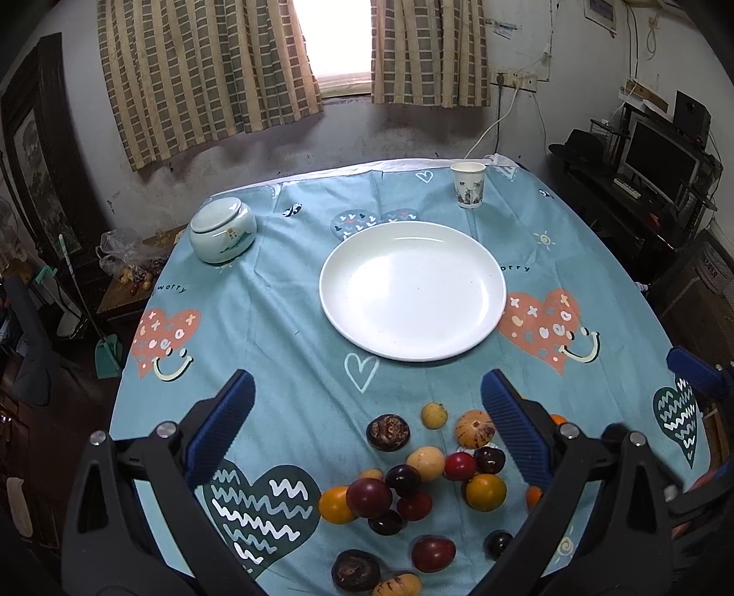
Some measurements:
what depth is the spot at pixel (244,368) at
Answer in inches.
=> 13.0 in
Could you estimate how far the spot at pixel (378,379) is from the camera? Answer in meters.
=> 0.312 m
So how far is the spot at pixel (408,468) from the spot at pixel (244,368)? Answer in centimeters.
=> 23.5 cm
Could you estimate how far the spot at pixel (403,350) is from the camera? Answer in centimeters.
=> 32.4 cm
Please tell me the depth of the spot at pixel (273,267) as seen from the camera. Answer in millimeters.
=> 455 mm
